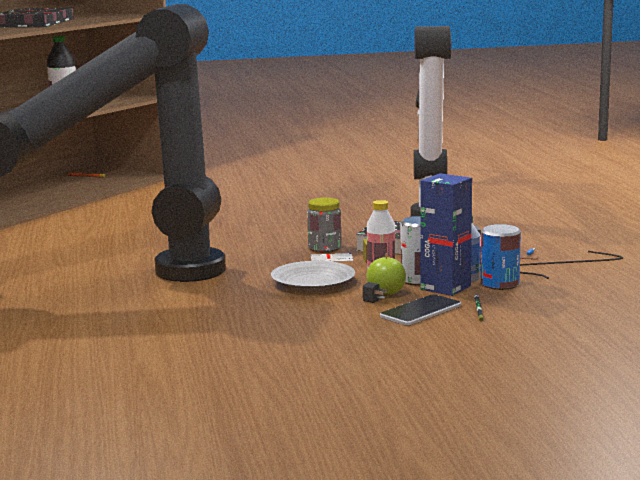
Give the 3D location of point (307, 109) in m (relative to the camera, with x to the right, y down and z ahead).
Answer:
(-0.045, -0.473, 4.251)

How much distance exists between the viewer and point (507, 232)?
2191 millimetres

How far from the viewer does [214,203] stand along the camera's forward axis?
2.33 meters

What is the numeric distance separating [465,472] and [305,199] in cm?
150.3

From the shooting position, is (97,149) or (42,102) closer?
(42,102)

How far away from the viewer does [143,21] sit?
218.8 centimetres

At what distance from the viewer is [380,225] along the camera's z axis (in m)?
2.29

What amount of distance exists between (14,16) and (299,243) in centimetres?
92.6

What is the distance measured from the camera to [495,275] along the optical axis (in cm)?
220.5

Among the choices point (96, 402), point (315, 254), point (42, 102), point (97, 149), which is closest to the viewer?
point (96, 402)

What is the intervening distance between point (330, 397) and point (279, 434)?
143 mm

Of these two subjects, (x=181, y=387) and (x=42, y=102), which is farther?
(x=42, y=102)

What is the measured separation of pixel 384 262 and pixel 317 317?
0.18 m

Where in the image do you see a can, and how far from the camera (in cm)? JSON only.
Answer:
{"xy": [500, 256], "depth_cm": 219.2}

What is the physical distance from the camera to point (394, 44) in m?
5.86

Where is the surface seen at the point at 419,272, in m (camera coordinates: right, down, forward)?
(0.190, 0.062, 2.239)

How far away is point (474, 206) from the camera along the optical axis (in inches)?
111.41

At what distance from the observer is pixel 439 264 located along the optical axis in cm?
218.5
